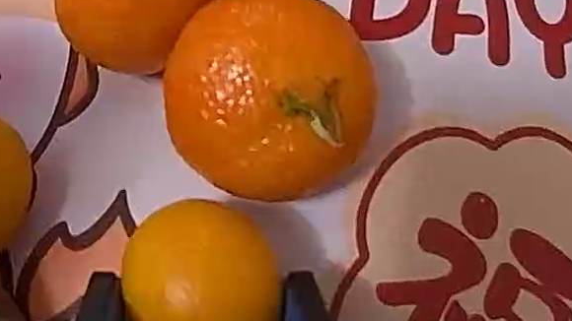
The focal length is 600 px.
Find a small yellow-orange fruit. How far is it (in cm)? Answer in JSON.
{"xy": [201, 283], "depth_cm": 10.6}
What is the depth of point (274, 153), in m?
0.112
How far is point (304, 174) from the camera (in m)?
0.114
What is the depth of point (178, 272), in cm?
10.8
